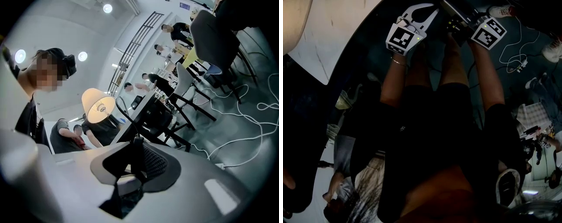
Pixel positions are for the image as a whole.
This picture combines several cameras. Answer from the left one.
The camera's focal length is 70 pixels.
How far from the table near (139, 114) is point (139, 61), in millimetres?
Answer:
3443 millimetres
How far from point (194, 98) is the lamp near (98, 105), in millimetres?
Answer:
1827 millimetres
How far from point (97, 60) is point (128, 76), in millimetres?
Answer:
2669 millimetres
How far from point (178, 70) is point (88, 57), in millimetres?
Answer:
4883 millimetres
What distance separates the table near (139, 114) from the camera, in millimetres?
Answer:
198 millimetres
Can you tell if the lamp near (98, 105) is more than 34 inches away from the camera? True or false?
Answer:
false
